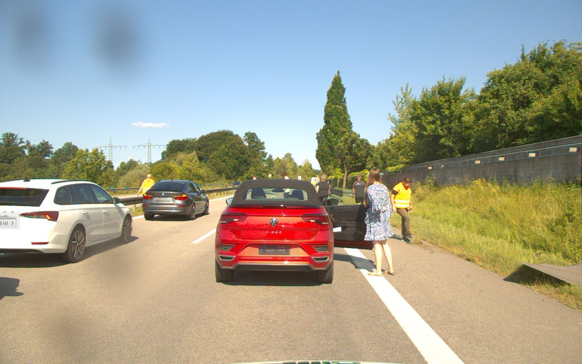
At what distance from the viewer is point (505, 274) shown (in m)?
8.40

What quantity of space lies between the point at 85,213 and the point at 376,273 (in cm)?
549

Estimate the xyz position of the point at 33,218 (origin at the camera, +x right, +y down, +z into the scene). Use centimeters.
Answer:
(-432, 62, 807)

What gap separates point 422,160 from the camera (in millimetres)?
36907

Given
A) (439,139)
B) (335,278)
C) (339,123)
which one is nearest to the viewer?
(335,278)

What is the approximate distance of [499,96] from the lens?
2165 centimetres

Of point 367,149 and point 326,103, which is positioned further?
point 326,103

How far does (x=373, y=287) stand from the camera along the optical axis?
7157mm

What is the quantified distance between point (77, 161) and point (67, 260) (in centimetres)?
6661

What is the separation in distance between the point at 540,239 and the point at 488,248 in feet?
8.89

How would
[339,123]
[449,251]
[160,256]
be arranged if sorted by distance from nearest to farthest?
[160,256] → [449,251] → [339,123]

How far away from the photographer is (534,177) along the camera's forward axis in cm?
1763

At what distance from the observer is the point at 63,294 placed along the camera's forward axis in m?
6.48

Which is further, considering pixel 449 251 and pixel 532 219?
pixel 532 219

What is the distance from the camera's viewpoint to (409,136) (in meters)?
39.3

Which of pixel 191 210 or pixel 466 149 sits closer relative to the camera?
pixel 191 210

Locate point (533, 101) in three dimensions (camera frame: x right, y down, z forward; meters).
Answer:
(9.99, -3.10, 20.51)

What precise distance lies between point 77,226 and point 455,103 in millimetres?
25152

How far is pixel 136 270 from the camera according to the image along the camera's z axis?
820cm

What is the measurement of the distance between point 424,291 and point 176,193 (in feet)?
41.2

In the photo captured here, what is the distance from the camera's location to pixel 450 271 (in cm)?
858

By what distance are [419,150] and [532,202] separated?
20.4m

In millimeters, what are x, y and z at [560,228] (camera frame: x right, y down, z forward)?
(6405, 1149, 11823)
